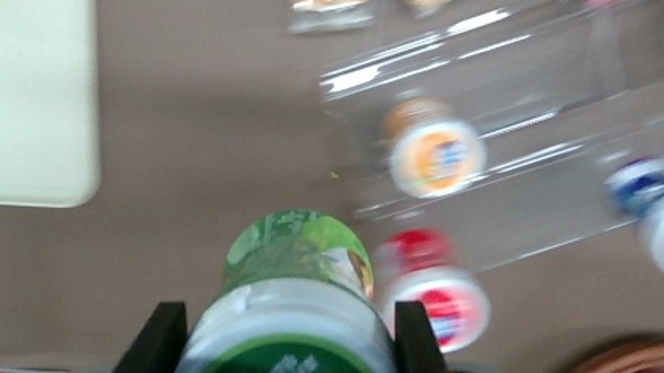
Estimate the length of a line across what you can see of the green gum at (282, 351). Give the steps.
Physical span ≈ 4.5 cm
Edge pixels: (184, 351), (392, 351)
Span in pixels = 392 - 184 = 208 px
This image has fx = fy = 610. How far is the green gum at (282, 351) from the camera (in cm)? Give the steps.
Depth = focal length · physical span / span in pixels = 610 · 4.5 / 208 = 13.2 cm
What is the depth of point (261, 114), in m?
0.590
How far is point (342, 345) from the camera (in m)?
0.127
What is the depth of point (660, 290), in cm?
64.8
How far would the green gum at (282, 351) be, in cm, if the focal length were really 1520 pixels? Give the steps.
Depth = focal length · physical span / span in pixels = 1520 · 4.5 / 208 = 32.9 cm
